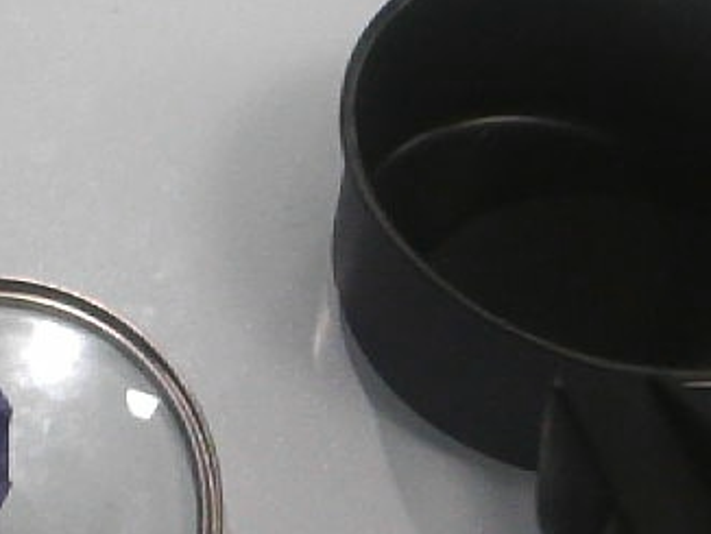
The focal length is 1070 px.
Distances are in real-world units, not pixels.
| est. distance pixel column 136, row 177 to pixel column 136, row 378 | 86 millimetres |
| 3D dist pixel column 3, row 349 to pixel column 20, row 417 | 26 millimetres |
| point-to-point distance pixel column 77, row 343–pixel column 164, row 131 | 100 millimetres |
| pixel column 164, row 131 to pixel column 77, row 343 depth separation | 56 millimetres |
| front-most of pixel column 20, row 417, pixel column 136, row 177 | pixel column 20, row 417 |
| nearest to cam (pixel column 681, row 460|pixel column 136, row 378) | pixel column 681, row 460 |
